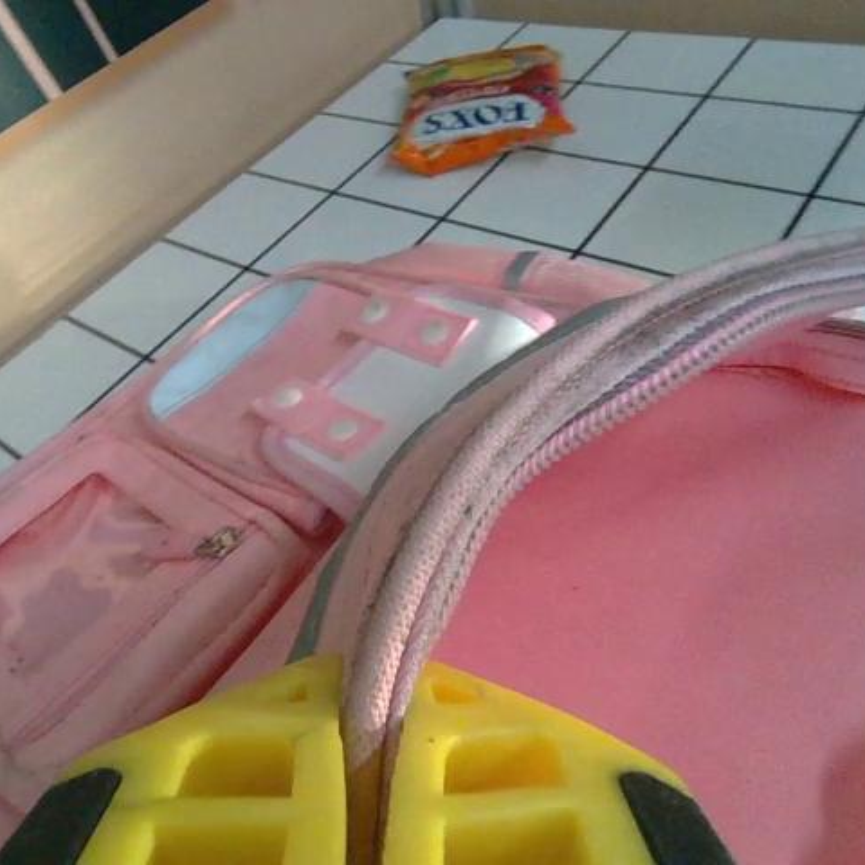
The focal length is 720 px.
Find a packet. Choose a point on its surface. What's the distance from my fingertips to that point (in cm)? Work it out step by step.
Where the fingertips would meet: pixel (349, 696), depth ≈ 9.4 cm
Packet: pixel (482, 109), depth ≈ 51.4 cm
Forward = object depth - fingertip depth = 51.4 - 9.4 = 42.0 cm
Right of the fingertips ≈ 10.2 cm
Down from the fingertips ≈ -27.2 cm
Straight-line distance = sqrt(forward^2 + right^2 + down^2) = sqrt(42.0^2 + 10.2^2 + (-27.2)^2) = 51.1 cm
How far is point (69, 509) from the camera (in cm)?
28.5
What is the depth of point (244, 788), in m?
0.073
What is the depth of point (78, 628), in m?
0.244
